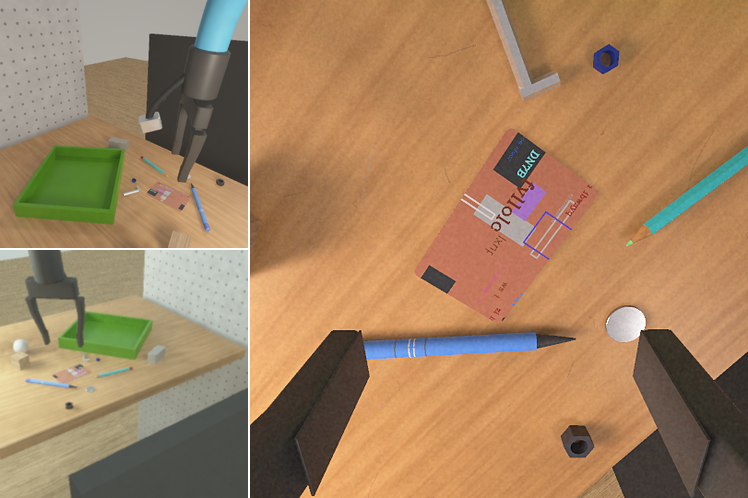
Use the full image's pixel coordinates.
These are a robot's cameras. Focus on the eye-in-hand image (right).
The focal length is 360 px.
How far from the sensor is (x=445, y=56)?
157 millimetres

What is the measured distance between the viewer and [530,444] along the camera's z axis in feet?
0.724

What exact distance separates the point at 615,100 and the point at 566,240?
0.227 feet

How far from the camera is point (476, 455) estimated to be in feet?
0.724

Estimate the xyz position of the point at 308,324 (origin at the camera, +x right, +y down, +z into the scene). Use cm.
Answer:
(-10.0, 3.9, 18.9)

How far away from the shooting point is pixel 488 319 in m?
0.195

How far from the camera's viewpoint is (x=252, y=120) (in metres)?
0.159

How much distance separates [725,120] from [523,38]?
4.00 inches

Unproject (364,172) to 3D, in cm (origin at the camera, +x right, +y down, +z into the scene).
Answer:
(-6.3, -3.6, 16.9)

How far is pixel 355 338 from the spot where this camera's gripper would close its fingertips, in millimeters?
39

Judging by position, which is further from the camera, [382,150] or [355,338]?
[382,150]

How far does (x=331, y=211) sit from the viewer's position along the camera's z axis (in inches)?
6.82

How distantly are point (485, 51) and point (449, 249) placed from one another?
0.091 m

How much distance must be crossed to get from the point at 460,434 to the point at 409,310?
0.282 ft

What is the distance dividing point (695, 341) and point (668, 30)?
0.522 ft

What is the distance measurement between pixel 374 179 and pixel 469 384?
12.3 cm

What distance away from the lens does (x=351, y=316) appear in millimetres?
189

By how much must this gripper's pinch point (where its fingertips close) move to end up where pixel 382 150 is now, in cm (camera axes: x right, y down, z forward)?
(-5.4, -7.5, 6.6)

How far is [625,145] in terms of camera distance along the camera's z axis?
0.566 feet

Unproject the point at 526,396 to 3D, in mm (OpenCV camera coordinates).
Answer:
(16, 85, 210)

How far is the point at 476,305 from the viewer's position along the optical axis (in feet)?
0.627
